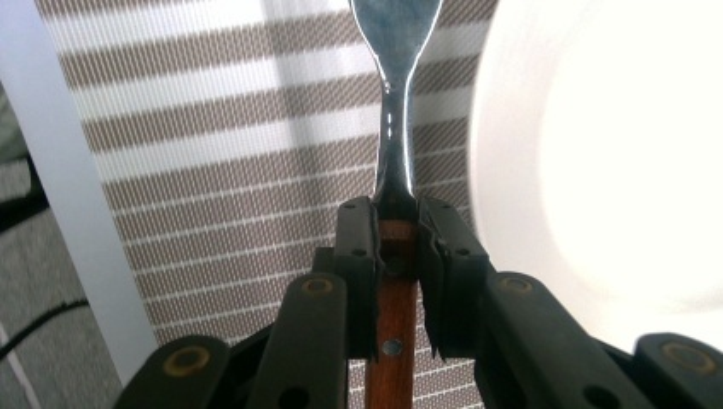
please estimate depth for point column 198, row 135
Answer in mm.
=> Somewhere near 139 millimetres.
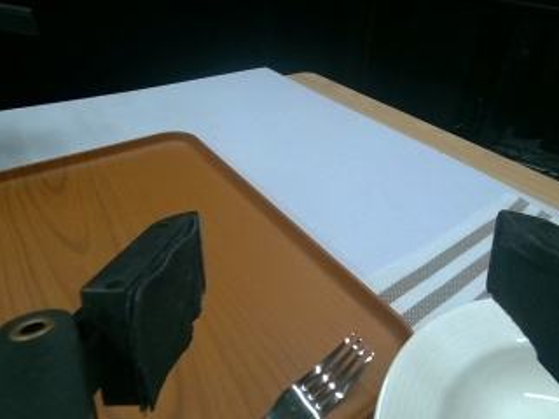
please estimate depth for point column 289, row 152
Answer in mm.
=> Somewhere near 450 millimetres.
